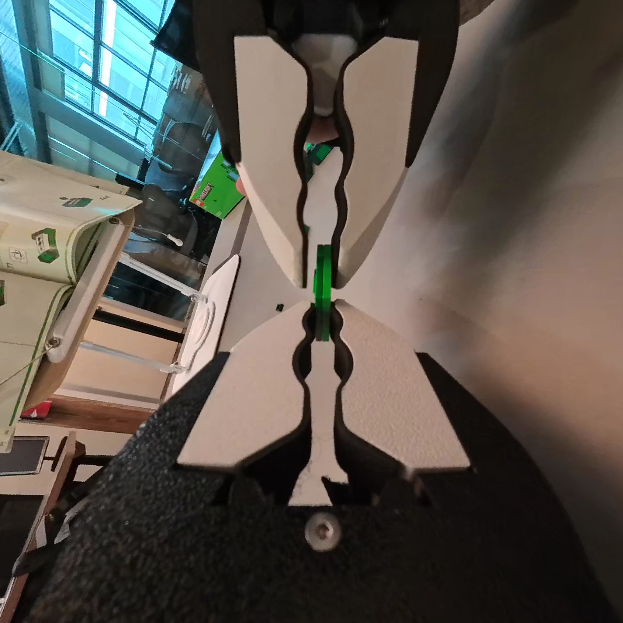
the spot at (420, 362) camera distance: 91 millimeters.
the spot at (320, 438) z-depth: 189 millimeters.
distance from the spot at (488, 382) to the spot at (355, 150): 108 millimeters.
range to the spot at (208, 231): 3209 millimeters.
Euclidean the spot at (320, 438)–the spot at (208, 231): 3333 millimeters.
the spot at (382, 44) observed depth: 109 millimeters.
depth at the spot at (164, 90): 4787 millimeters.
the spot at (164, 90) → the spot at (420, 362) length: 6205 millimeters.
